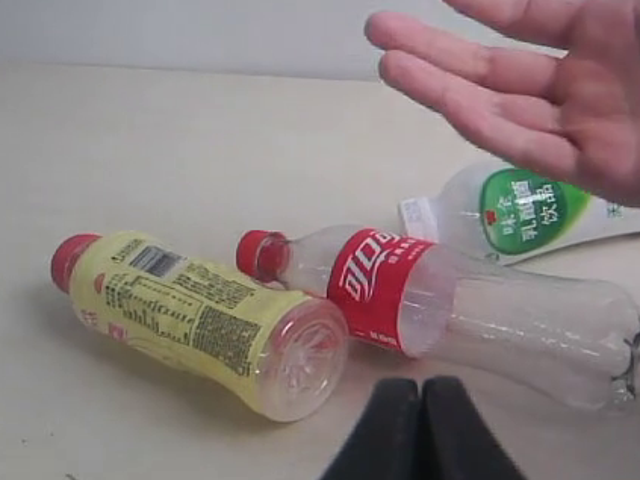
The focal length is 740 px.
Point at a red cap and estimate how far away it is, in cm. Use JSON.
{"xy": [71, 256], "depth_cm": 45.2}
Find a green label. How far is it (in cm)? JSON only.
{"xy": [531, 212], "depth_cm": 43.4}
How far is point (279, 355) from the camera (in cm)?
35.8
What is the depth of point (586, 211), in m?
0.442
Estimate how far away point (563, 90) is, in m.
0.278
